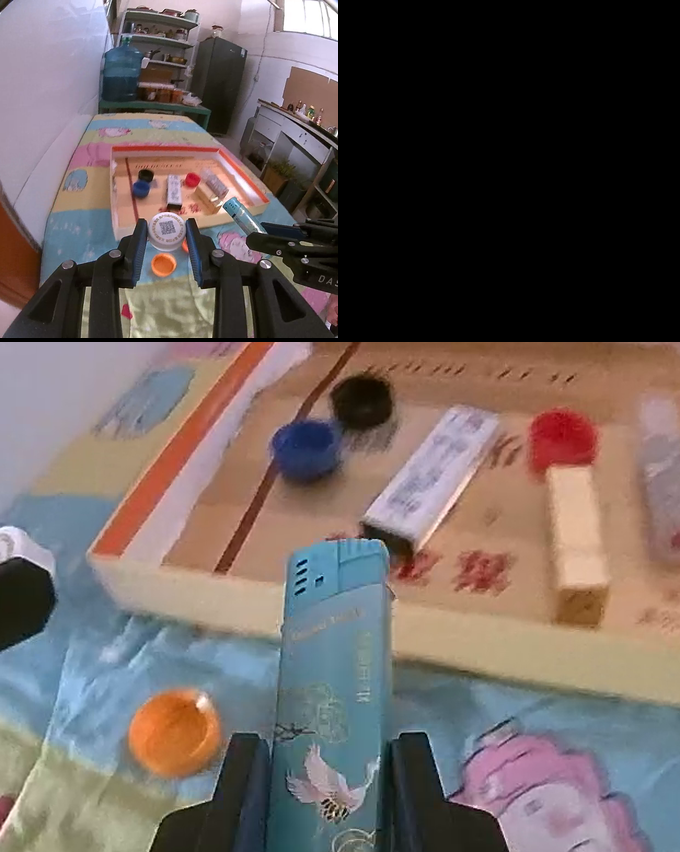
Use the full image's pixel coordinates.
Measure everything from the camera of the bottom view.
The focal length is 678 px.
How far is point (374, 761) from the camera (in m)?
0.115
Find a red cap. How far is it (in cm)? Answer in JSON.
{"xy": [563, 440], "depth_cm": 27.0}
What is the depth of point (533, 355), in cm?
34.0
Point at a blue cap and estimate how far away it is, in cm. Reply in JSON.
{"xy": [309, 450], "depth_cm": 30.2}
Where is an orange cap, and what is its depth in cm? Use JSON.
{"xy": [174, 729], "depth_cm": 22.1}
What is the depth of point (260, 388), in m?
0.352
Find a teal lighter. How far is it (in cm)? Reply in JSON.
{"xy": [331, 738], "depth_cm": 11.9}
